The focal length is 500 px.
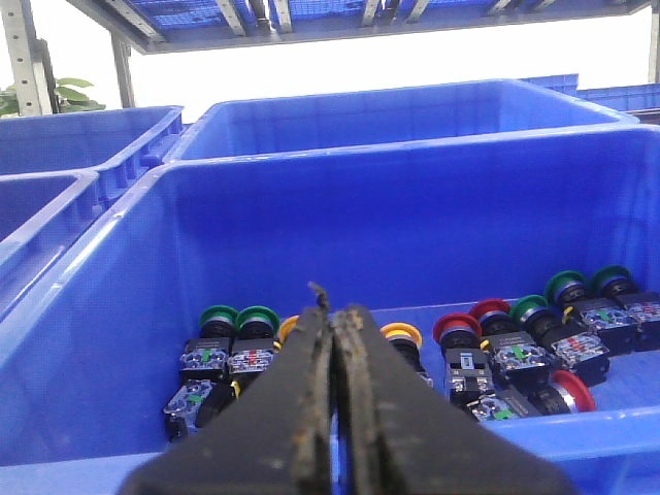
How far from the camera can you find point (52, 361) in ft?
0.737

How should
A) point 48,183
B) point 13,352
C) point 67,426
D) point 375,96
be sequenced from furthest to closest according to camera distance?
point 375,96, point 48,183, point 67,426, point 13,352

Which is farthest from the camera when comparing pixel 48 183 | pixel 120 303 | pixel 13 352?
pixel 48 183

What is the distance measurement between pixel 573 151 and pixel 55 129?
656 millimetres

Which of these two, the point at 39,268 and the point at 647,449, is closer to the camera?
the point at 647,449

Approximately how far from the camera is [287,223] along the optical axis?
0.438 meters

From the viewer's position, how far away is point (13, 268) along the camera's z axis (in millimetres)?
280

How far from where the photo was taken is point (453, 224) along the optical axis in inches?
17.60

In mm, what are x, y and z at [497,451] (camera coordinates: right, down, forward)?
(20, 27, 61)

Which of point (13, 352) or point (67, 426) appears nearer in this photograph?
point (13, 352)

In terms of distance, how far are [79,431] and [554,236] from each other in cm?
39.6

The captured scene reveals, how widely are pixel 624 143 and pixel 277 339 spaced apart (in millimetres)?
331

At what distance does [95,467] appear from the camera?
13.5 cm

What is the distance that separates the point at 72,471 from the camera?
0.442 ft

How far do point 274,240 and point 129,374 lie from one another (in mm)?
174

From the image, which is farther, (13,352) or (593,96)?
(593,96)

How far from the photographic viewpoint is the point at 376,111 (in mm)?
735

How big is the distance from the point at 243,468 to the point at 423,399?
3.1cm

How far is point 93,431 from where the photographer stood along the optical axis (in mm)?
253

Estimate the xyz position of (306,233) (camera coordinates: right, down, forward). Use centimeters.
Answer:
(-2.1, 0.8, 44.3)

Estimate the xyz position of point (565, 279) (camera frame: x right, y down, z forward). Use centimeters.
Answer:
(20.8, 4.9, 45.1)

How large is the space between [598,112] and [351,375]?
19.13 inches

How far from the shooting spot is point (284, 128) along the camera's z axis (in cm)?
73.7
